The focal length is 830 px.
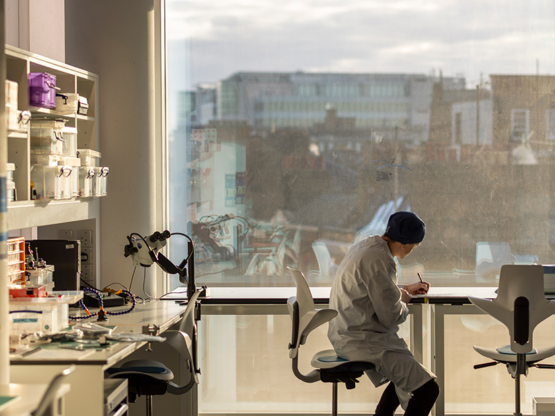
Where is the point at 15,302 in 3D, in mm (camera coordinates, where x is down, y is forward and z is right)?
(422, 3779, -1173)

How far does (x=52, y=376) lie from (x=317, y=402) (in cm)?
251

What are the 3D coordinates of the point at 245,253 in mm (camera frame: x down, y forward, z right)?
(304, 5537, -208)

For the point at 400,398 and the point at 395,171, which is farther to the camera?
the point at 395,171

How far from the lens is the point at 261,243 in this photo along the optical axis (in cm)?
552

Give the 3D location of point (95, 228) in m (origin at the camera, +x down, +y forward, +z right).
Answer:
(0.12, 4.96, -1.07)

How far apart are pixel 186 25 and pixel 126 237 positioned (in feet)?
4.89

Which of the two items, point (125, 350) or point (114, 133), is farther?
point (114, 133)

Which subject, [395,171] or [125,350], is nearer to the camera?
[125,350]

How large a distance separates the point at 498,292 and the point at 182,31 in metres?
2.67

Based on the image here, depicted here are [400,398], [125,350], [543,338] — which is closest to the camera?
[125,350]

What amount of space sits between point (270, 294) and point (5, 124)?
7.88 ft

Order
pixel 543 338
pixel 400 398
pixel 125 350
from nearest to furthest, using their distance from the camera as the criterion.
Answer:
pixel 125 350, pixel 400 398, pixel 543 338

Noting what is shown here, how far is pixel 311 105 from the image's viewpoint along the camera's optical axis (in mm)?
5457

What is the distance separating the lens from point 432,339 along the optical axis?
187 inches

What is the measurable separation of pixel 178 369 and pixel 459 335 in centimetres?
187

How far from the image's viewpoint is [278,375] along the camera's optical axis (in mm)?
5456

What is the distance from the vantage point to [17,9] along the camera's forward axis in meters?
4.98

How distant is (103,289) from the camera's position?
494cm

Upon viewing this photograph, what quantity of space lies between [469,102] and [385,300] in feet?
5.61

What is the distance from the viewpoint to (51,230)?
496 centimetres

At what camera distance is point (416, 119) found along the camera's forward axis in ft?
17.8

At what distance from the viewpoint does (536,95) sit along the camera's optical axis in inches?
209
